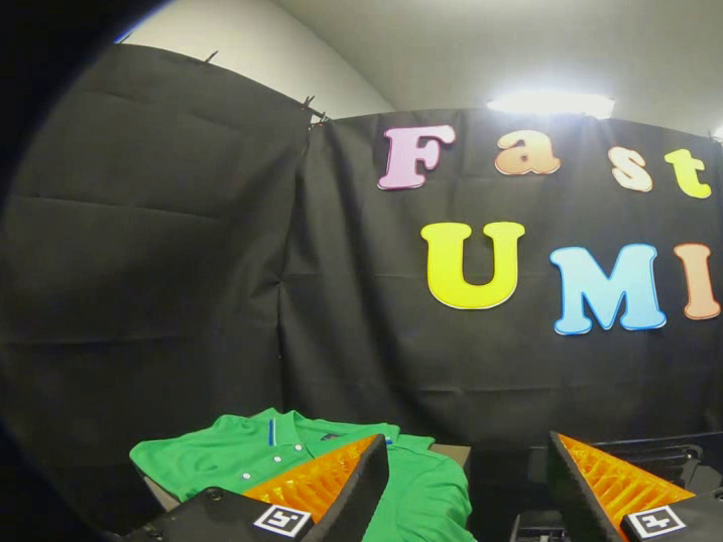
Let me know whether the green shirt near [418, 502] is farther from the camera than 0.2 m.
yes
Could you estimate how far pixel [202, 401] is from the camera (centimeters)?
77.8 cm
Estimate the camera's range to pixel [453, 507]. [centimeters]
24.2 cm
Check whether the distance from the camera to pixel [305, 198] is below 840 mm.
no
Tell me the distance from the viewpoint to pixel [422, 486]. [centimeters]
28.1 cm
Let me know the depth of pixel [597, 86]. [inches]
72.3 in
